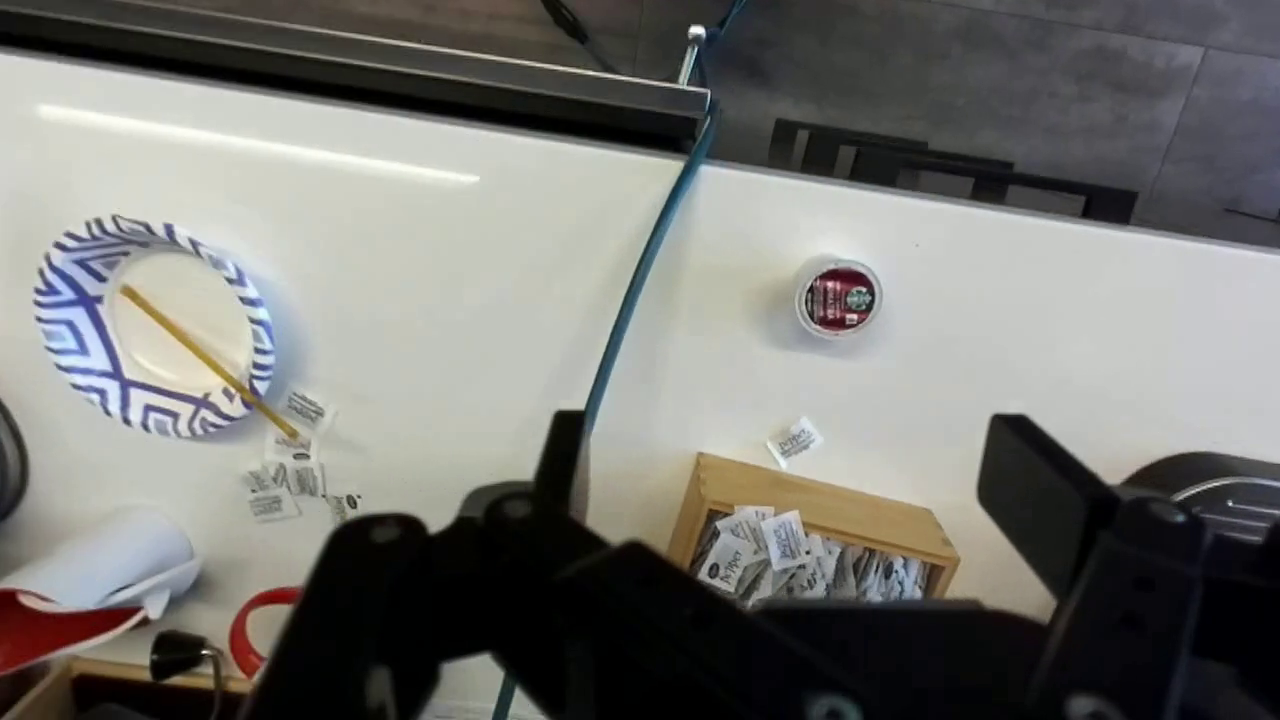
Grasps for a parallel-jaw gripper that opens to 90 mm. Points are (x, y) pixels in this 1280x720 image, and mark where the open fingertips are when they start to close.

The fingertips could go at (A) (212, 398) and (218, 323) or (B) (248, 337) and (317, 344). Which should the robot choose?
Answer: B

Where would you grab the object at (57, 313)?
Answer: [[219, 337], [314, 380]]

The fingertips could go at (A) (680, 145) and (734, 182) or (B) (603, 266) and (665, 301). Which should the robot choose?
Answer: B

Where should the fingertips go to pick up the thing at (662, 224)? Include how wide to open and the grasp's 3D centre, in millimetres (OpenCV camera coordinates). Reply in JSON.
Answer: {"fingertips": [[616, 269], [659, 287]], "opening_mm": 29, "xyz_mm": [-4, -53, 458]}

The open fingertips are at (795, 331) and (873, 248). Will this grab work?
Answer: Yes

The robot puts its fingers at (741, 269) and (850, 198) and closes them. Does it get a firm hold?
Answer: No

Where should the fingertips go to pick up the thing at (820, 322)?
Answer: [[782, 321], [877, 253]]

